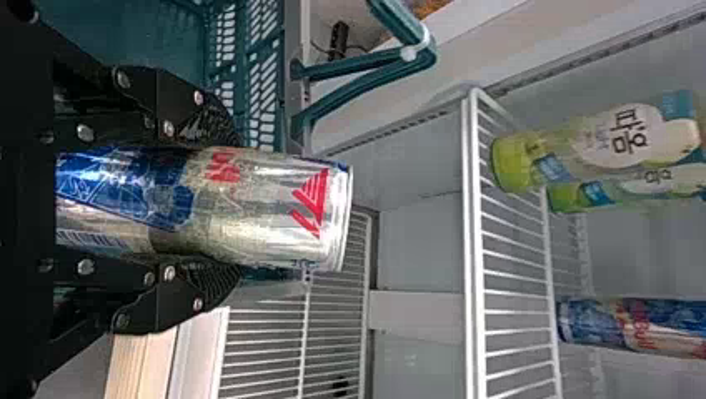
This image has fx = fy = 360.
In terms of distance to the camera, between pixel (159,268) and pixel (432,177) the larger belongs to pixel (432,177).
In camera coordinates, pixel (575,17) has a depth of 27 centimeters.
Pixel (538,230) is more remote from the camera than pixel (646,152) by 17 centimeters.
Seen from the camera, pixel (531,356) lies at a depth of 37 centimeters.
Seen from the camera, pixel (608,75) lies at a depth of 33 centimeters.
